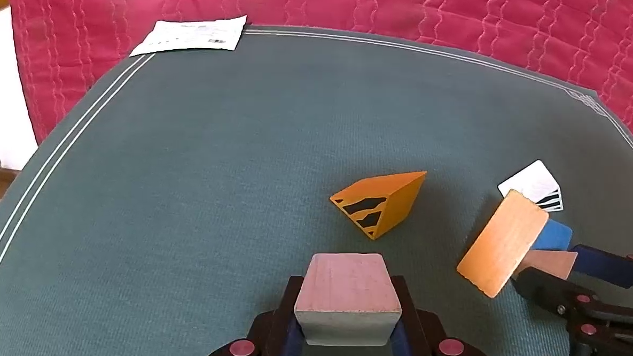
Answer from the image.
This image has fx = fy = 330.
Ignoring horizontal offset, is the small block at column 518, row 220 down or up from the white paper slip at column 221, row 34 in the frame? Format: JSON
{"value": "down"}

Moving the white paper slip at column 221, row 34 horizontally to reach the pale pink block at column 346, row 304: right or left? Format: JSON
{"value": "right"}

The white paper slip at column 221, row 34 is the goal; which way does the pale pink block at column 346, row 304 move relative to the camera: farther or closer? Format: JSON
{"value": "farther"}

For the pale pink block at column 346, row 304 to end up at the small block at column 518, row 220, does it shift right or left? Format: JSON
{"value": "right"}

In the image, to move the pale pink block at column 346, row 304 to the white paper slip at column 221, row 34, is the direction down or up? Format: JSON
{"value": "up"}

